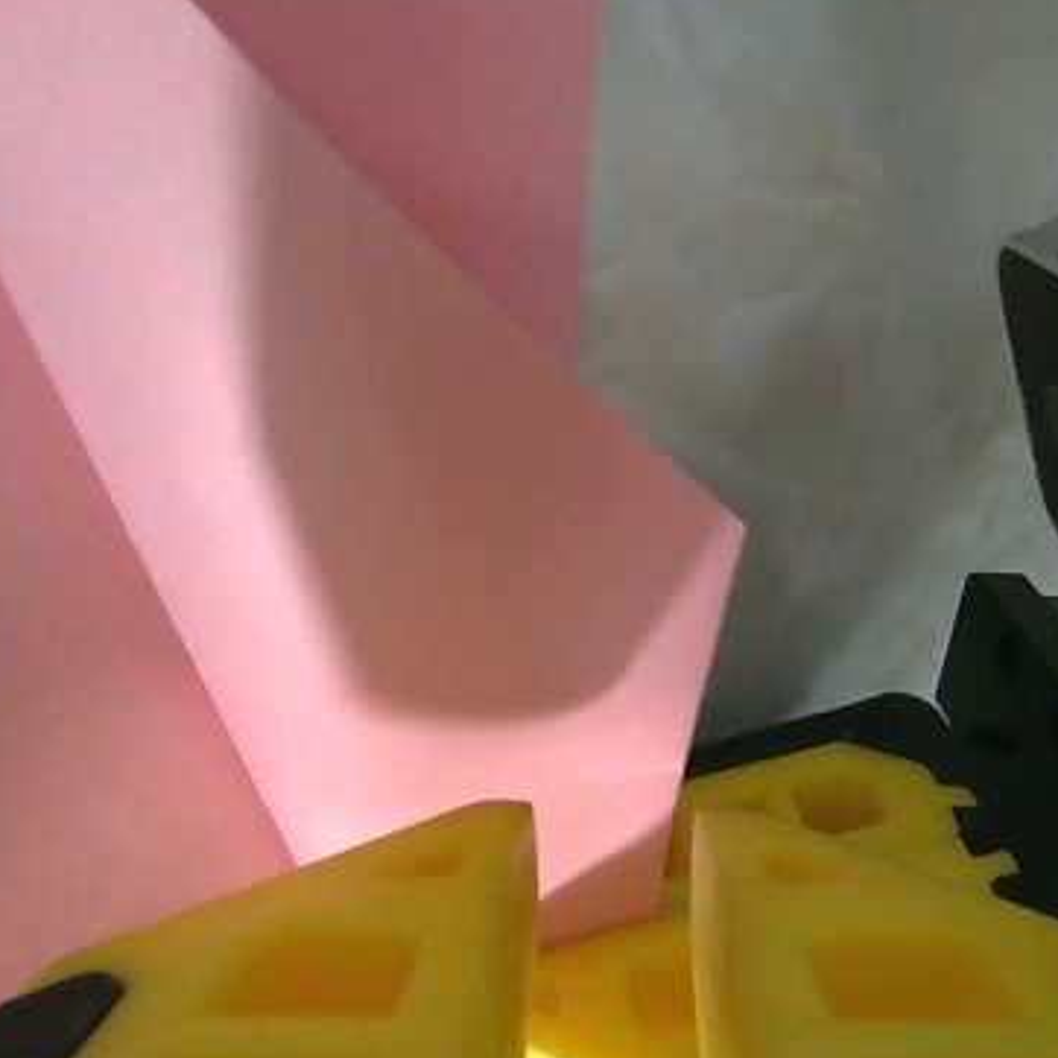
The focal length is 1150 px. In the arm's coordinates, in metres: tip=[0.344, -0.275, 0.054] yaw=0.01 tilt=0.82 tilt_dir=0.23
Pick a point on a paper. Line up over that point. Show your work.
Paper: pixel (232, 431)
Where the gripper would land: (421, 742)
Offset right in the picture ≈ -0.016 m
Offset up in the picture ≈ 0.034 m
Picture right, in the arm's axes = (cos(yaw), sin(yaw)) = (cos(0.01), sin(0.01)) = (1.000, 0.010)
Picture up, in the arm's axes = (-sin(yaw), cos(yaw)) = (-0.010, 1.000)
Move = offset right × picture right + offset up × picture up = -0.016 × (1.000, 0.010) + 0.034 × (-0.010, 1.000) = (-0.016, 0.034) m
Target = tip + move = (0.344, -0.275) + (-0.016, 0.034) = (0.328, -0.241) m
Distance to move = √((-0.016)² + 0.034²) = 0.038 m
Lined up before the move (within 0.02 m)? 0.038 ≥ 0.02, so no
